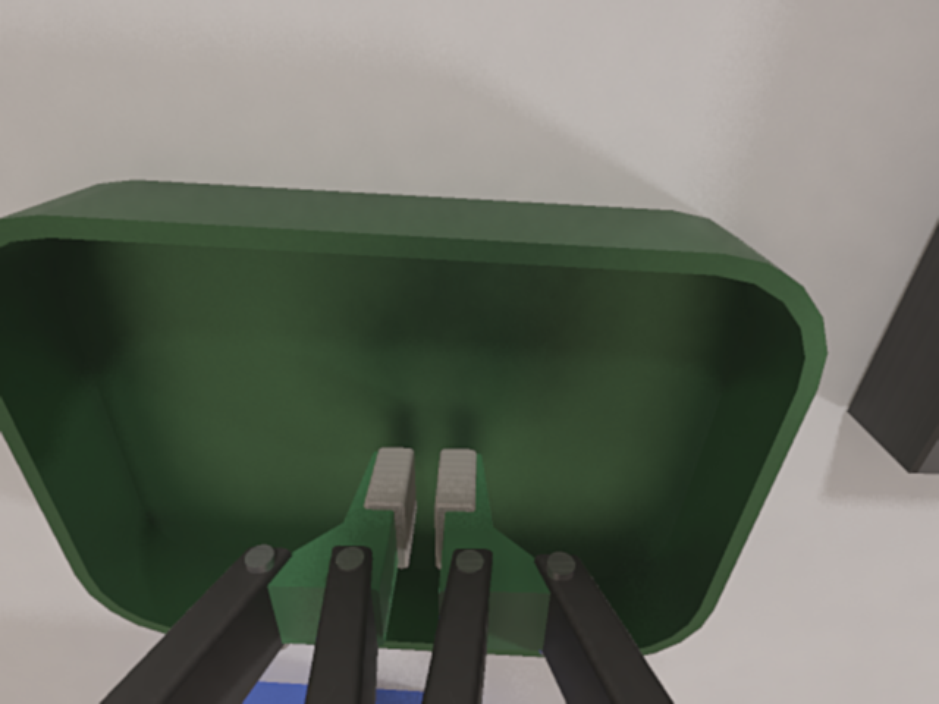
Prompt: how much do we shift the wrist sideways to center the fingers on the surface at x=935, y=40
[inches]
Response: 3.3 in to the right.

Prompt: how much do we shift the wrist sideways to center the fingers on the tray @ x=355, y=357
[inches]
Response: 0.6 in to the left.

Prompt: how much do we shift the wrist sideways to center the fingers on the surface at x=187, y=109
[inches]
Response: 1.6 in to the left.

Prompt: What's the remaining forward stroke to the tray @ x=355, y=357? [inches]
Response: 0.3 in.

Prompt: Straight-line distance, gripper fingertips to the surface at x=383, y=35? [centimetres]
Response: 8.7 cm.

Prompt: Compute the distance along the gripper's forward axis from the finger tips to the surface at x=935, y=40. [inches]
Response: 0.3 in.

